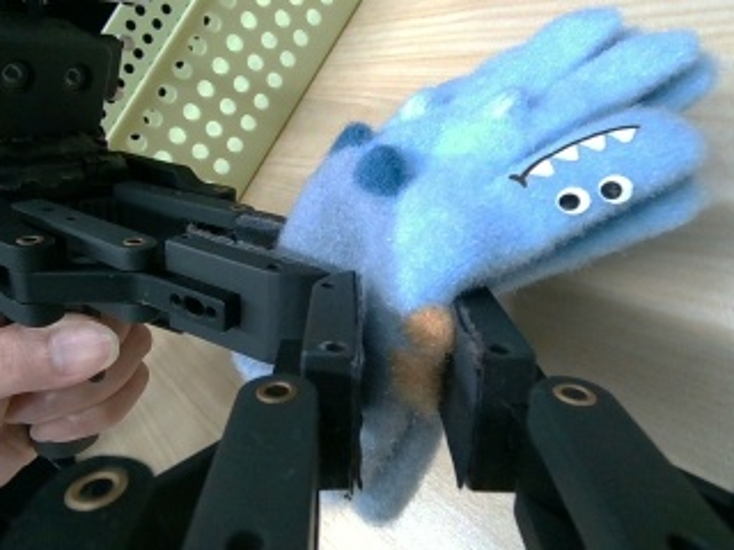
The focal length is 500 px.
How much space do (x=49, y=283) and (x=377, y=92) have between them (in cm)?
19.3

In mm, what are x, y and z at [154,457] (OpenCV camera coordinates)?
(-112, 96, 257)

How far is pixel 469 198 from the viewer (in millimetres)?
93

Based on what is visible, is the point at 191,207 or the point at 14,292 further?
the point at 191,207

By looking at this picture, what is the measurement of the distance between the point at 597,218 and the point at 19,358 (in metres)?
0.147

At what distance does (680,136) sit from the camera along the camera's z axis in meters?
0.083

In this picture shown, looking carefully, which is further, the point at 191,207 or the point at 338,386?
the point at 191,207

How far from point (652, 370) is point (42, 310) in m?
0.155

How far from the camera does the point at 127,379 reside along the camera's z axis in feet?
0.606

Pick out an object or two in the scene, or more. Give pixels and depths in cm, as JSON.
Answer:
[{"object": "glove", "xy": [535, 173], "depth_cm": 9.0}]

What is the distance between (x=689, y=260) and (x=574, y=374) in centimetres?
4.3

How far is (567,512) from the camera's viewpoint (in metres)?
0.053

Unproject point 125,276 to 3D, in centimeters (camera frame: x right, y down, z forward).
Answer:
(-5.7, 0.0, 11.6)

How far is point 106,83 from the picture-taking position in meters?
0.172

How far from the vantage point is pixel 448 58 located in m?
0.234

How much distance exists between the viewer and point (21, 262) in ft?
0.366

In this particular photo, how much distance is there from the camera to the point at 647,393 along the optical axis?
0.129 meters

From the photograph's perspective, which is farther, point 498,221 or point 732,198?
point 732,198
